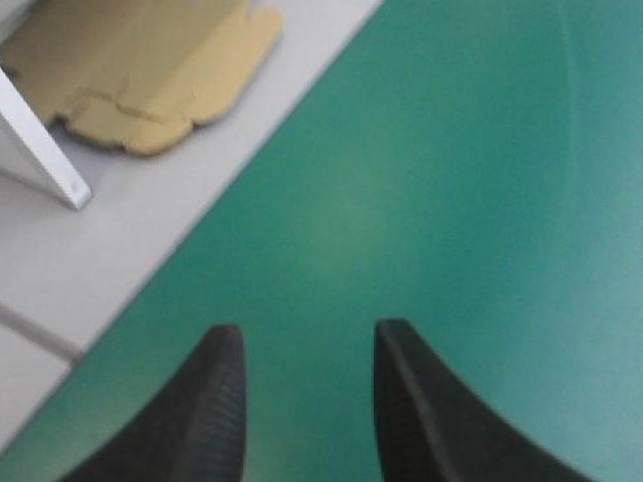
In this photo, of the spot at pixel [451, 391] and the spot at pixel [296, 413], the one closer to the camera is the spot at pixel [451, 391].
The scene depth at the spot at pixel [89, 416] is 12.8 inches.
The spot at pixel [634, 451] and the spot at pixel [519, 176] differ in depth, and the closer of them is the spot at pixel [634, 451].
The distance of the spot at pixel [634, 451] from the spot at pixel [519, 176] is about 5.9 inches.
The depth of the spot at pixel [411, 310] is 13.1 inches.
